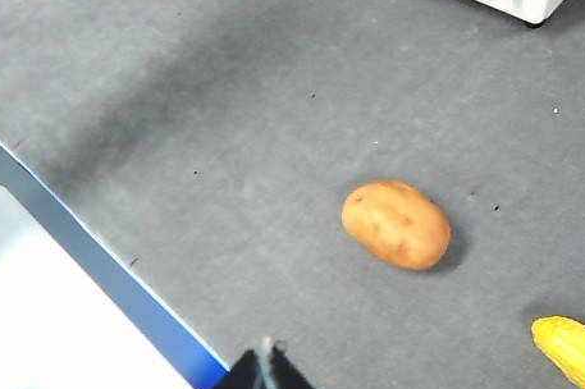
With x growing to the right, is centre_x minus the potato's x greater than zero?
No
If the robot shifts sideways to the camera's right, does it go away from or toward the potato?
Toward
